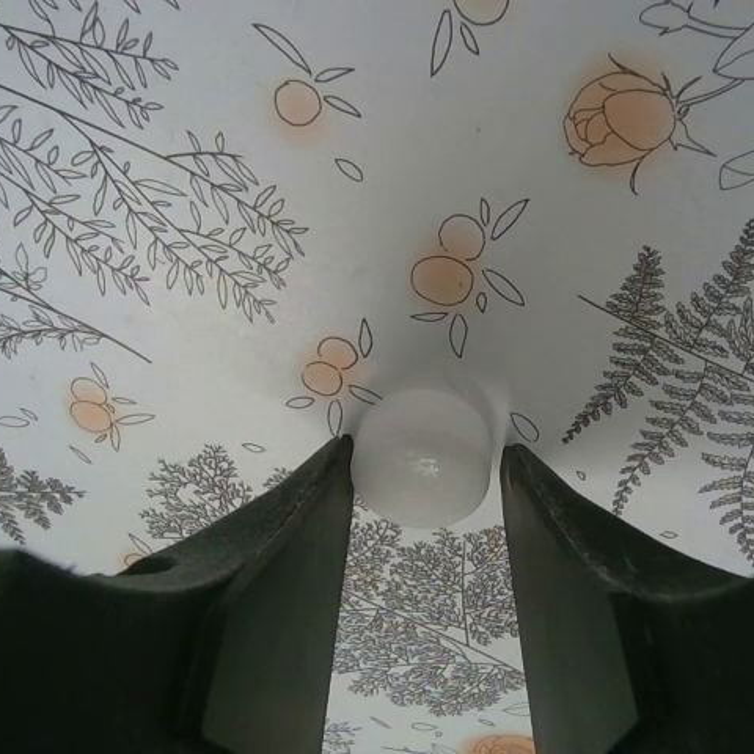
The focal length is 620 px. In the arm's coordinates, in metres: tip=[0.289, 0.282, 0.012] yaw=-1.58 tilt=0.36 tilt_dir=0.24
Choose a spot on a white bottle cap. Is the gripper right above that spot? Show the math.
White bottle cap: pixel (423, 453)
Spot straight below the gripper: (426, 453)
Error right in the image ≈ 0.001 m
Error up in the image ≈ 0.008 m
Image right, in the arm's axes = (cos(yaw), sin(yaw)) = (cos(-1.58), sin(-1.58)) = (-0.009, -1.000)
Image up, in the arm's axes = (-sin(yaw), cos(yaw)) = (1.000, -0.009)
Move = error right · image right + error up · image up = 0.001 · (-0.009, -1.000) + 0.008 · (1.000, -0.009) = (0.008, -0.001) m
New position = tip + move = (0.289, 0.282) + (0.008, -0.001) = (0.297, 0.281) m
Length of the move = √(0.008² + (-0.001)²) = 0.008 m
Lined up (within 0.02 m)? 0.008 < 0.02, so yes
